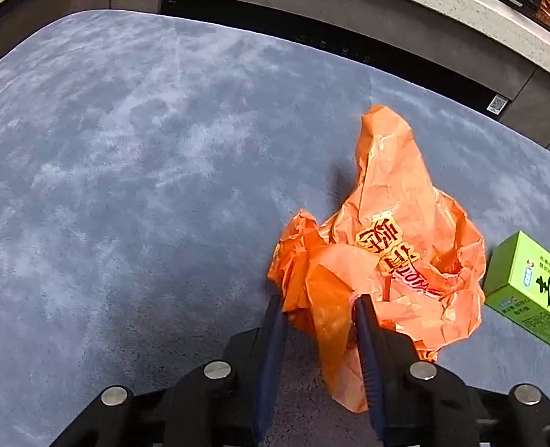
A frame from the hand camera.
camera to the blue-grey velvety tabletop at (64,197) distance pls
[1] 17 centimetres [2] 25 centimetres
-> 1
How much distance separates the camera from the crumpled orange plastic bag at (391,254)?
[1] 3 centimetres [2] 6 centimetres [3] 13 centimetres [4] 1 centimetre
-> 3
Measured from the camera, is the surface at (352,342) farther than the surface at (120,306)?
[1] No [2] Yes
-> 1
